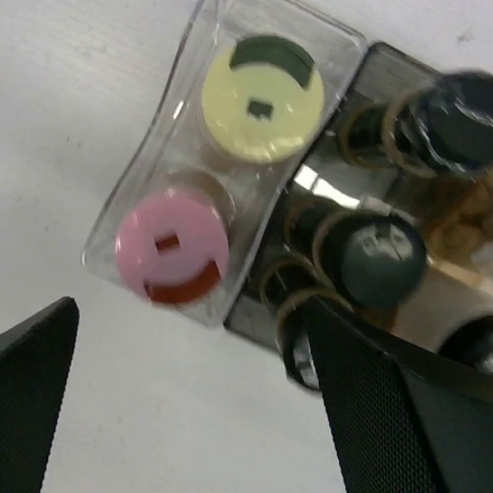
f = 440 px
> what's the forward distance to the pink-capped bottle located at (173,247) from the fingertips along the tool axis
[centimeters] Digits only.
3
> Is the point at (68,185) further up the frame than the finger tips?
Yep
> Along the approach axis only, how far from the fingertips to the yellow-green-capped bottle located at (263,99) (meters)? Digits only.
0.06
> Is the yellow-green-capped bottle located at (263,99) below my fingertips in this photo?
Nope
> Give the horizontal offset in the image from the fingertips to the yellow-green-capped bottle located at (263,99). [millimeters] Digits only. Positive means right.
26
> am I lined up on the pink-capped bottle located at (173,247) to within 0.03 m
Yep
